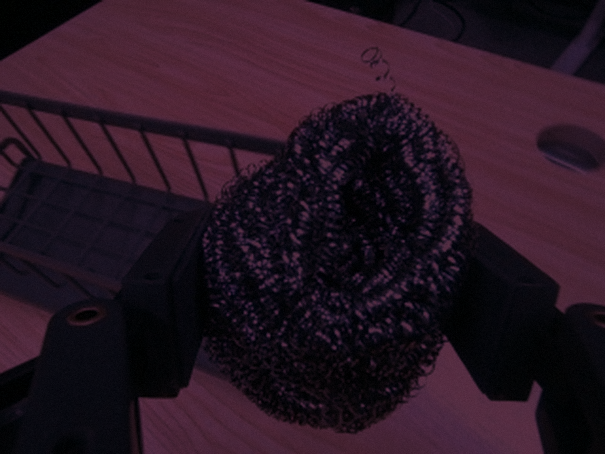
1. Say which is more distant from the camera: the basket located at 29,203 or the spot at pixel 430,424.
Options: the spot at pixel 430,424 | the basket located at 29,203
the basket located at 29,203
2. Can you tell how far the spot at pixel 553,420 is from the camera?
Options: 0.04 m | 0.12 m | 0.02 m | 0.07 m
0.07 m
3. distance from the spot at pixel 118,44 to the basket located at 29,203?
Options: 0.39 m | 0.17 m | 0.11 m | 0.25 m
0.25 m
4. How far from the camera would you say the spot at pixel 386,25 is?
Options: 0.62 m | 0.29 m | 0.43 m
0.43 m
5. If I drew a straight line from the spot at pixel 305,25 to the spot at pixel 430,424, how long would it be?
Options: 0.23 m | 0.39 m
0.39 m
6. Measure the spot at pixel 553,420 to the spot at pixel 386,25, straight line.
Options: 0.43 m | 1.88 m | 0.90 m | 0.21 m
0.43 m
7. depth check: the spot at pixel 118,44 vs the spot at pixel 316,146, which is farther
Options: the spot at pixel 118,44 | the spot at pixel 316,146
the spot at pixel 118,44
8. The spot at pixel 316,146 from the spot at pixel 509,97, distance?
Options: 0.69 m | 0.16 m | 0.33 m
0.33 m
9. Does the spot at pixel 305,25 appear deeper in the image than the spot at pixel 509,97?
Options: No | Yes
Yes
